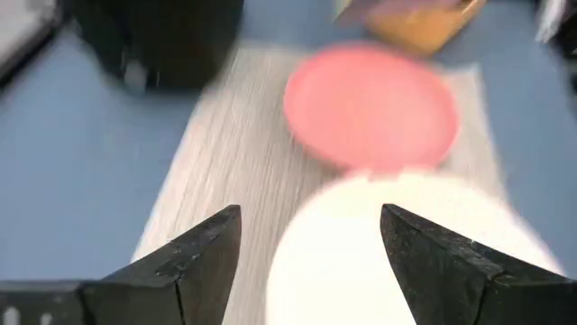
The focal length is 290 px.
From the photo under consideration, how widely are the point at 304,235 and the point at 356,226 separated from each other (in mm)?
41

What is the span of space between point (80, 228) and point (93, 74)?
22.3 cm

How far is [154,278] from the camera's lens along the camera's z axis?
0.055 m

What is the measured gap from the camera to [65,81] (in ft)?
1.216

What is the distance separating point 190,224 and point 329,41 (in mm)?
329

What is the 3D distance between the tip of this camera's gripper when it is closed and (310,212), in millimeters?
85

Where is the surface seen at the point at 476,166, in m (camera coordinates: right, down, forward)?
(0.203, 0.001, 0.316)

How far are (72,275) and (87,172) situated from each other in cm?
10.6

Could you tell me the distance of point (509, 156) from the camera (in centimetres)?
32.6

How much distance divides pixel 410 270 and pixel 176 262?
66 mm

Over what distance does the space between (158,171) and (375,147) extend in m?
0.231

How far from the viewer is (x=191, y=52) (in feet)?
1.007

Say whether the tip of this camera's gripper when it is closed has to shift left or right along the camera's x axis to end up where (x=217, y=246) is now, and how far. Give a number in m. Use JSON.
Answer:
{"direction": "left", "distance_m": 0.029}

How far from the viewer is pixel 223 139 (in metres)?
0.326

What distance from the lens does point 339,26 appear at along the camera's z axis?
459 mm

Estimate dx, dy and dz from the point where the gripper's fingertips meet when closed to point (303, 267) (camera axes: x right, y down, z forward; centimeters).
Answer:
(-0.2, 4.7, 8.0)

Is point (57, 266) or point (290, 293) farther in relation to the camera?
point (57, 266)

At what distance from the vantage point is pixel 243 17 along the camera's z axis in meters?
0.459

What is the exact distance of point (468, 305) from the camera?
0.064 metres

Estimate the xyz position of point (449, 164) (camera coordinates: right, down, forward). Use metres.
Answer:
(0.173, -0.001, 0.316)

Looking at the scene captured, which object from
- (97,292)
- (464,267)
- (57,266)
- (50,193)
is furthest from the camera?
(50,193)

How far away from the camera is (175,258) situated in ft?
0.208

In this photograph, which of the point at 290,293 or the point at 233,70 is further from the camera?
the point at 233,70

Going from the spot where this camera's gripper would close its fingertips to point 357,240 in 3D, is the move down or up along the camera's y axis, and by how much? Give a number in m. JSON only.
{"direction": "down", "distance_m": 0.034}

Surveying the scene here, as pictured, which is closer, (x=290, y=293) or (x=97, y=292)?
(x=97, y=292)

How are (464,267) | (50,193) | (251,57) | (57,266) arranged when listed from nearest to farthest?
(464,267), (57,266), (50,193), (251,57)

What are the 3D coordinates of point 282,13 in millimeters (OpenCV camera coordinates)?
(-13, -245, 470)
